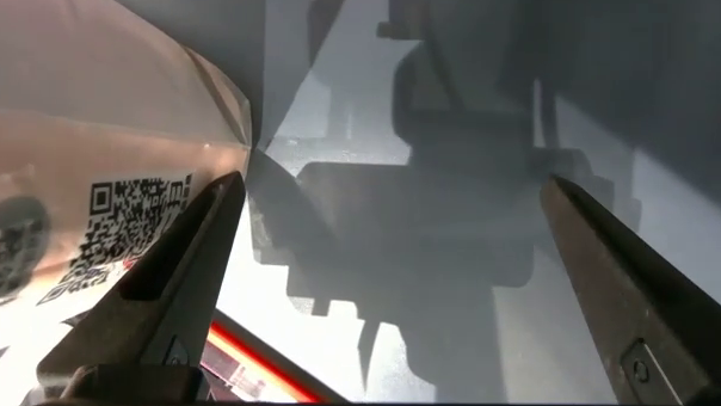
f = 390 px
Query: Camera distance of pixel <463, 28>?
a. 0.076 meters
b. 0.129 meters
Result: b.
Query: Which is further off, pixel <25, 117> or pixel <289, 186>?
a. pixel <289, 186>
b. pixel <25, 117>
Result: a.
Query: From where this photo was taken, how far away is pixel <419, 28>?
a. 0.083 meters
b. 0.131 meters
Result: b.
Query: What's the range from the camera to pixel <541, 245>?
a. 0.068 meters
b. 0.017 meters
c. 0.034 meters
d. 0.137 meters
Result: d.
